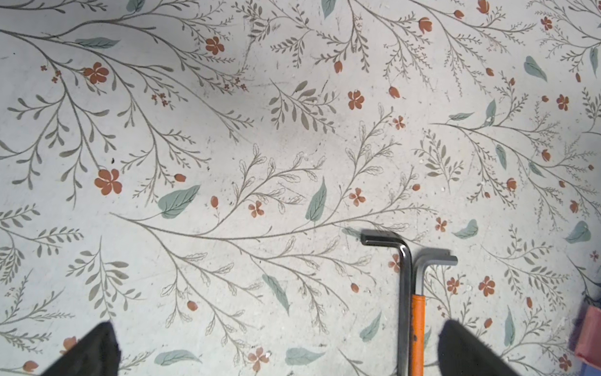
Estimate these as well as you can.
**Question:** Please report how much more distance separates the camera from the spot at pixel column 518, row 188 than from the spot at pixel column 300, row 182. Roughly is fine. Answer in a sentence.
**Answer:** Relative to the camera, the spot at pixel column 518, row 188 is deeper than the spot at pixel column 300, row 182 by 0.06 m.

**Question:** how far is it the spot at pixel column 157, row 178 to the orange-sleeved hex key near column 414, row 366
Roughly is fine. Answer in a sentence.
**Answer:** The spot at pixel column 157, row 178 and the orange-sleeved hex key near column 414, row 366 are 0.25 m apart.

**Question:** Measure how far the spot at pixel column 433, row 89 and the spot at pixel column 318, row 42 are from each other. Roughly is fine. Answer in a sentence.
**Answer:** From the spot at pixel column 433, row 89 to the spot at pixel column 318, row 42 it is 0.12 m.

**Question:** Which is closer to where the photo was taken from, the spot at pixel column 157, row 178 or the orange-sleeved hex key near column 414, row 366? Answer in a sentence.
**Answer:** From the camera's viewpoint, the closer of the spot at pixel column 157, row 178 and the orange-sleeved hex key near column 414, row 366 is the spot at pixel column 157, row 178.

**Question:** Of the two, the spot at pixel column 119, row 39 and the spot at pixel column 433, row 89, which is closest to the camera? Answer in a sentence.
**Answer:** Measured from the camera, the closer of the spot at pixel column 119, row 39 and the spot at pixel column 433, row 89 is the spot at pixel column 119, row 39.

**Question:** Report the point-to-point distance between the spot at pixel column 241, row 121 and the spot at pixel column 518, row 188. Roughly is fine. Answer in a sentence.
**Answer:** The spot at pixel column 241, row 121 and the spot at pixel column 518, row 188 sit about 0.27 m from each other.

